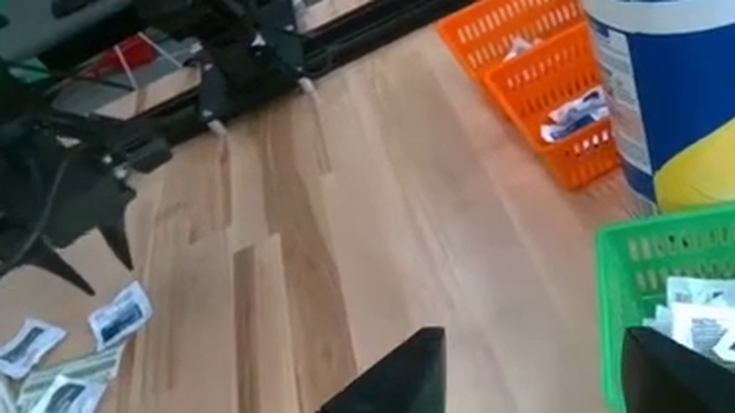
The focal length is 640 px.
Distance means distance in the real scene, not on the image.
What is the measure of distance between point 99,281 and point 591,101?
1.518 feet

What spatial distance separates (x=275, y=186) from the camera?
614mm

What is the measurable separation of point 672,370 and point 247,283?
1.560 ft

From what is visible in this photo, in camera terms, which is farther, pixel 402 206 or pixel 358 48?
pixel 358 48

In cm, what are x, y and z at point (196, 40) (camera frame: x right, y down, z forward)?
(-16.9, -16.8, 69.9)

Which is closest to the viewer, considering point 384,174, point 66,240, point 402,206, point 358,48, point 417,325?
point 417,325

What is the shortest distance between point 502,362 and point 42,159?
34.2 cm

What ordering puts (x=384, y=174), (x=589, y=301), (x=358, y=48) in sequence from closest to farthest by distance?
(x=589, y=301) → (x=384, y=174) → (x=358, y=48)

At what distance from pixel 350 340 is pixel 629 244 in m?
0.201

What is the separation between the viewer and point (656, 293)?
0.352 metres

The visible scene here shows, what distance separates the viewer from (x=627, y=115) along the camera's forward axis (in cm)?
31.7

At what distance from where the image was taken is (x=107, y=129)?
1.859 feet

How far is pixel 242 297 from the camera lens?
1.722 feet

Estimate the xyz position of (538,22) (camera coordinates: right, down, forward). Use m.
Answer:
(0.157, -0.169, 0.579)

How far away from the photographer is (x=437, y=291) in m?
0.439

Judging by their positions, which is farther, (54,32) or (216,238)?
(54,32)

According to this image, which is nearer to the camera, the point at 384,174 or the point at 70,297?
the point at 384,174

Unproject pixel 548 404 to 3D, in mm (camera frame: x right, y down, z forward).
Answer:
(101, 111, 344)

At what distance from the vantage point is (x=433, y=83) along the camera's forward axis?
2.044 ft

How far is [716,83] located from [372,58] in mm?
474

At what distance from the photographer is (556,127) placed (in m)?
0.485

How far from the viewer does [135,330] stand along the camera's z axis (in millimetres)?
553
